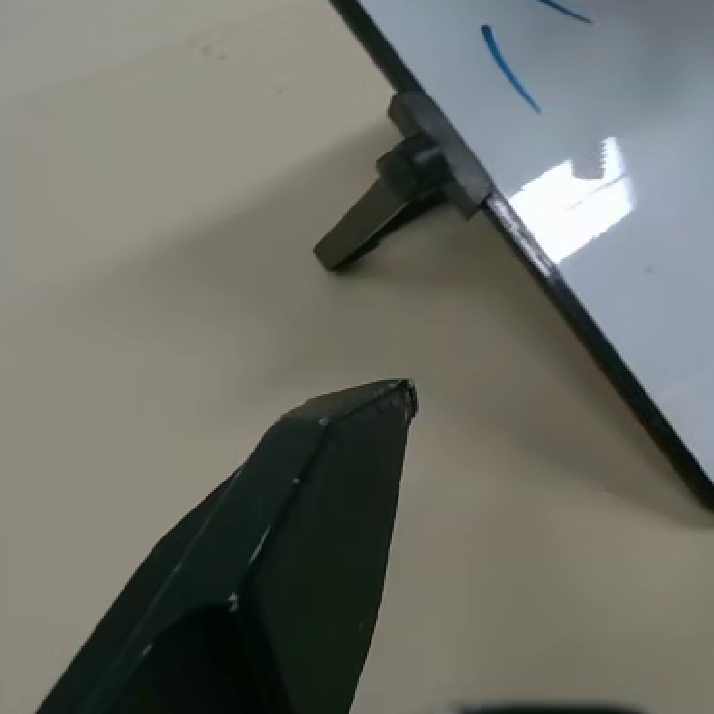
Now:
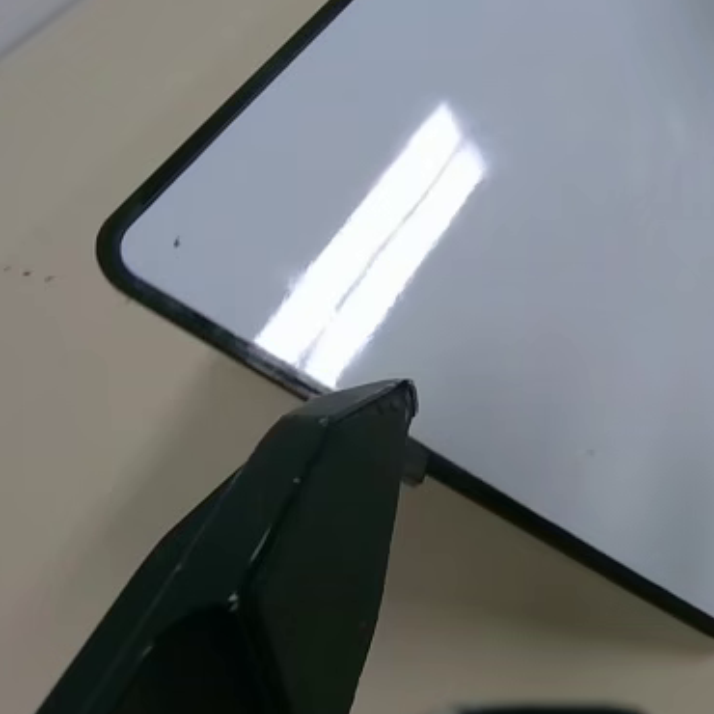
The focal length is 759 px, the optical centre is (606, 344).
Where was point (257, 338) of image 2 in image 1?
[384, 24]
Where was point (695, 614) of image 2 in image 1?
[705, 480]
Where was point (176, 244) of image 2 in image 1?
out of view
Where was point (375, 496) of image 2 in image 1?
on the gripper
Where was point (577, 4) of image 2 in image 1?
out of view
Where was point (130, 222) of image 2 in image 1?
out of view
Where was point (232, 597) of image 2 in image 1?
on the gripper
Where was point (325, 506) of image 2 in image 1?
on the gripper
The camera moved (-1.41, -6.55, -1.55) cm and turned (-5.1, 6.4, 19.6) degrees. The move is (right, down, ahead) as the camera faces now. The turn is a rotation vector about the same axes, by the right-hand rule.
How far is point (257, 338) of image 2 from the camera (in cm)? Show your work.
Match in image 1: (384, 24)
Lens distortion: small
Without the rotation = (384, 24) rotated by (5.1, -6.4, -19.6) degrees = (162, 43)
Parallax in y = 43 − 338 = -295 px
Pixels from centre = 43 − 344 = -301 px
Depth = (focal length × move down − pixels from centre × move ahead) ÷ parallax = (759 × (-6.55) − (-301) × (-1.55)) ÷ (-295) = (-4971.45 − 466.55) ÷ (-295) = -5438 ÷ (-295) = 18.4 cm
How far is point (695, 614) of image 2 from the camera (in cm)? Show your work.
Match in image 1: (705, 480)
Lens distortion: small
Without the rotation = (705, 480) rotated by (5.1, -6.4, -19.6) degrees = (648, 385)
Parallax in y = 385 − 614 = -229 px
Pixels from centre = 385 − 344 = 41 px
Depth = (focal length × move down − pixels from centre × move ahead) ÷ parallax = (759 × (-6.55) − 41 × (-1.55)) ÷ (-229) = (-4971.45 − (-63.55)) ÷ (-229) = -4907.9 ÷ (-229) = 21.4 cm
